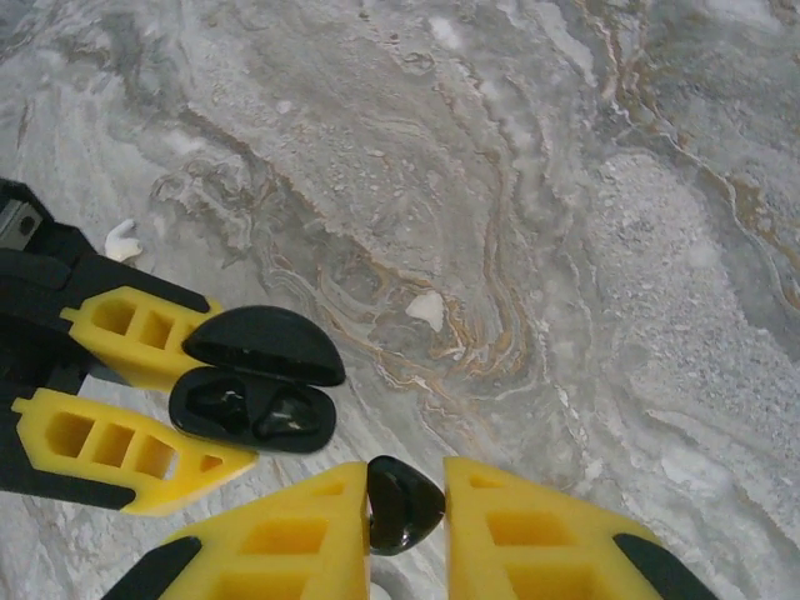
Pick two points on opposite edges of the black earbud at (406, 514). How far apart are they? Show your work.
Real size ~ 1.6 cm
Edges: (406, 464), (406, 550)
Size in the image = 550 - 464 = 86 px
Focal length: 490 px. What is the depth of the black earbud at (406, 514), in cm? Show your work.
Depth = focal length * real size / size in the image = 490 * 1.6 / 86 = 9.1 cm
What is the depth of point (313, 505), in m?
0.073
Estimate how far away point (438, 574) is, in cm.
21.1
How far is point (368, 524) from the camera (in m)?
0.085
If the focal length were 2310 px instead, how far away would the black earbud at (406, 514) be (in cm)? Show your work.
Depth = focal length * real size / size in the image = 2310 * 1.6 / 86 = 43.0 cm
